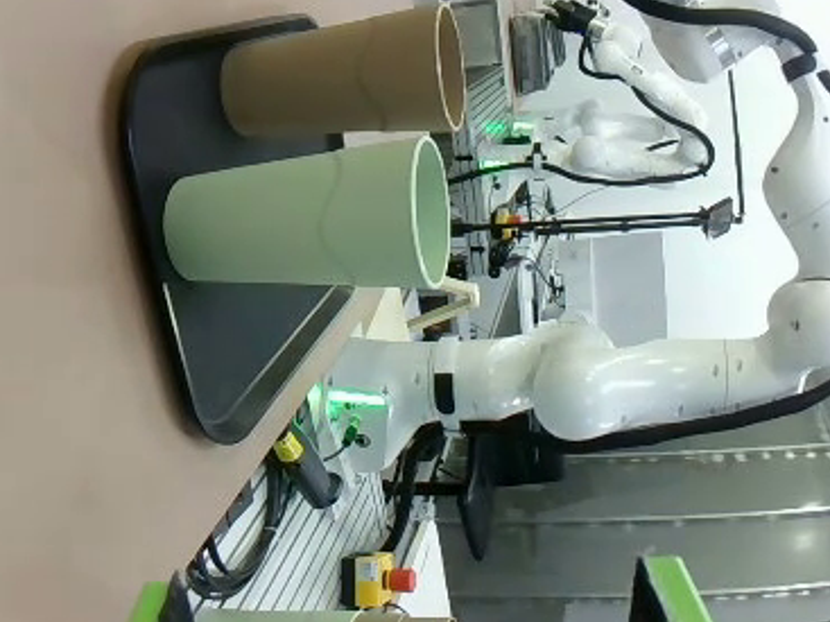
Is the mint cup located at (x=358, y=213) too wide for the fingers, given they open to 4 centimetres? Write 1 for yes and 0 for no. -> 1
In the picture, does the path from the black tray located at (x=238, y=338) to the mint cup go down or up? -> Up.
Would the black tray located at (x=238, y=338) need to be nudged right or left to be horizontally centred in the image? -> Right.
